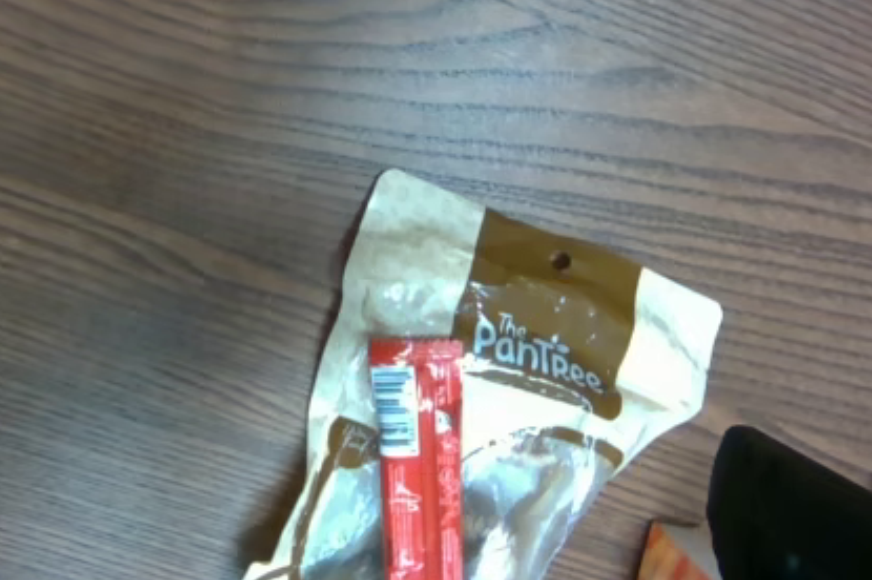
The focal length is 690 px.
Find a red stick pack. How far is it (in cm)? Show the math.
Position in the image: (414, 364)
Edges: (384, 468), (460, 468)
Size in pixels = 460 - 384 = 76 px
Real size ~ 2.7 cm
Distance = focal length * real size / size in pixels = 690 * 2.7 / 76 = 24.5 cm
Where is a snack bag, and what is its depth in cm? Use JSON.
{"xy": [583, 333], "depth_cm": 25.7}
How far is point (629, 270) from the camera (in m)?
0.27
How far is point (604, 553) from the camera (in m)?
0.29
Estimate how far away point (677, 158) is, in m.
0.27
